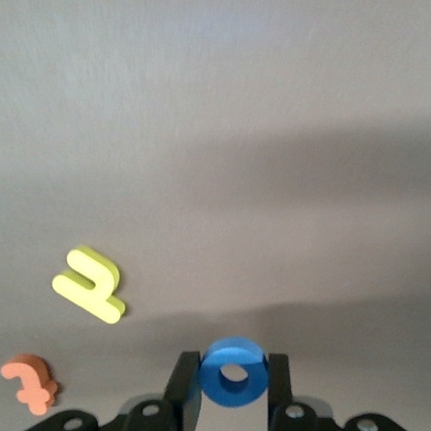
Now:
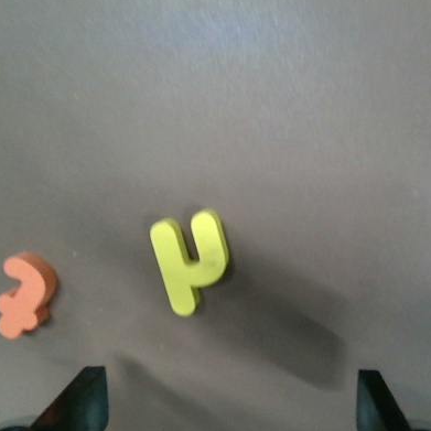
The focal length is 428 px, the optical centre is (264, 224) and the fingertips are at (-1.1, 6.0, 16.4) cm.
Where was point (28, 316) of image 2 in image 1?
[41, 394]
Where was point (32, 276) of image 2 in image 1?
[22, 368]
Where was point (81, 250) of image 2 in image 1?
[37, 332]
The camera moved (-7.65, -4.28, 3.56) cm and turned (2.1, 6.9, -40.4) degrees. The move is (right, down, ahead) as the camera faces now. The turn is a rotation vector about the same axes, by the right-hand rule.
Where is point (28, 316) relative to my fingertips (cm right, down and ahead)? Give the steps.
Match in image 1: (41, 394)
Lens distortion: small
With the camera's turn undone = (41, 394) rotated by (-2.1, -6.9, 40.4) degrees = (-98, 204)
Parallax in x = -98 − 28 = -126 px
Pixels from centre = -98 − 264 = -362 px
Depth = (focal length × move right − pixels from centre × move ahead) / parallax = (428 × (-7.65) − (-362) × 3.56) / (-126) = (-3274.2 − (-1288.72)) / (-126) = -1985.48 / (-126) = 15.8 cm
Right of the camera = (x − centre x) × depth / focal length = (28 − 264) × 15.8 / 428 = -8.7 cm
Down from the camera = (y − centre y) × depth / focal length = (316 − 224) × 15.8 / 428 = 3.4 cm
Offset = (right, down, depth) − fingertips = (-8.7, 3.4, 15.8) − (-1.1, 6.0, 16.4) = (-7.6, -2.6, -0.6) cm
Would closing now pinch that exact spot? no
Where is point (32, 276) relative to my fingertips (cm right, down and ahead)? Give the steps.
Match in image 1: (22, 368)
Lens distortion: small
With the camera's turn undone = (22, 368) rotated by (-2.1, -6.9, 40.4) degrees = (-96, 169)
Parallax in x = -96 − 32 = -128 px
Pixels from centre = -96 − 264 = -360 px
Depth = (focal length × move right − pixels from centre × move ahead) / parallax = (428 × (-7.65) − (-360) × 3.56) / (-128) = (-3274.2 − (-1281.6)) / (-128) = -1992.6 / (-128) = 15.6 cm
Right of the camera = (x − centre x) × depth / focal length = (32 − 264) × 15.6 / 428 = -8.5 cm
Down from the camera = (y − centre y) × depth / focal length = (276 − 224) × 15.6 / 428 = 1.9 cm
Offset = (right, down, depth) − fingertips = (-8.5, 1.9, 15.6) − (-1.1, 6.0, 16.4) = (-7.4, -4.1, -0.8) cm
Would closing now pinch that exact spot? no
